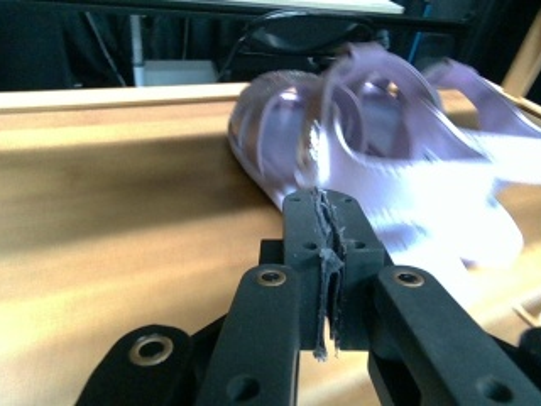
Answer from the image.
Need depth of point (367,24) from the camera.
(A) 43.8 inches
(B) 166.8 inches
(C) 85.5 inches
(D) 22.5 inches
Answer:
(A)
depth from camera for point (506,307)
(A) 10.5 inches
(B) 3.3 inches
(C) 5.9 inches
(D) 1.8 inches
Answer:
(C)
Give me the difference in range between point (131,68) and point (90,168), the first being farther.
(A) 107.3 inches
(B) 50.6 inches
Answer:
(B)
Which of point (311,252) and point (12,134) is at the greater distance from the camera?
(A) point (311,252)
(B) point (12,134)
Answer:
(B)
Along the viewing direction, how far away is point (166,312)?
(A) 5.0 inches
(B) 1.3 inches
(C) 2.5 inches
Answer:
(A)
